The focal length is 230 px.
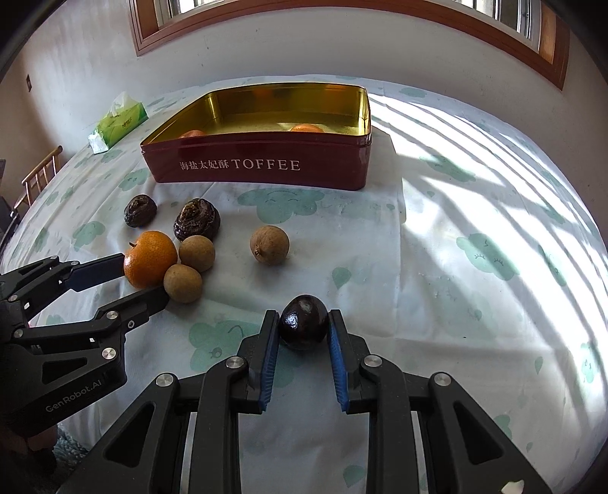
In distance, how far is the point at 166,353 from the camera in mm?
118

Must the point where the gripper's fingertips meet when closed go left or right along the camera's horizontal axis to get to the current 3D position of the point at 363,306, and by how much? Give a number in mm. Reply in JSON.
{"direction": "right", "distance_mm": 35}

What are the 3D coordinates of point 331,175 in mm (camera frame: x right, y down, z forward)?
(24, -67, 182)

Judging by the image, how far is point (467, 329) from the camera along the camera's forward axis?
0.12 metres

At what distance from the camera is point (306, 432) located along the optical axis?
0.308ft

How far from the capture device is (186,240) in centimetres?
14.0

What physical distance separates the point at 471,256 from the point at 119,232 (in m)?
0.32

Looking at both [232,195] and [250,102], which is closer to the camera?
[232,195]

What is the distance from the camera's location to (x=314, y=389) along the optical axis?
10.7 cm

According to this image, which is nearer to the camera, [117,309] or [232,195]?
[117,309]

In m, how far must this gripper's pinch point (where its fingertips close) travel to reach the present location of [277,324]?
0.02

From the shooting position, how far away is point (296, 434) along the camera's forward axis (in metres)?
0.09

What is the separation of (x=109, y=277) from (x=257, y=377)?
0.489 ft

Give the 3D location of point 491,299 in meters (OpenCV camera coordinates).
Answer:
(0.136, 0.030, 0.126)

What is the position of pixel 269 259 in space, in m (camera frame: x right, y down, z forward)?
(-0.020, 0.001, 0.138)

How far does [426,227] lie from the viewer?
0.538 feet

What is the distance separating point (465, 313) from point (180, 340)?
0.18 m

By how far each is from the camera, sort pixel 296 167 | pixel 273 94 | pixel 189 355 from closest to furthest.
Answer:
pixel 189 355
pixel 296 167
pixel 273 94

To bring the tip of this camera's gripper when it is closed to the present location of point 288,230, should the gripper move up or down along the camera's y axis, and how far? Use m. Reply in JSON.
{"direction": "up", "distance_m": 0.056}

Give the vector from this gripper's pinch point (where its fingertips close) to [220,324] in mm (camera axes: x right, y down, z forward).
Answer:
(-50, 3, 0)

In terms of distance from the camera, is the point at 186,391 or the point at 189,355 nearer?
the point at 186,391

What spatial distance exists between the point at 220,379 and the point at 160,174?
23.4 centimetres

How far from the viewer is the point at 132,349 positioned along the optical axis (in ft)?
0.39

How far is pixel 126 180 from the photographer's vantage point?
0.24 metres

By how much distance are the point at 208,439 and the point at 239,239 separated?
138 millimetres

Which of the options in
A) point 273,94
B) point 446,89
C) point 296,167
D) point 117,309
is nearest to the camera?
point 117,309

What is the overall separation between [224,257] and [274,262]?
0.131ft
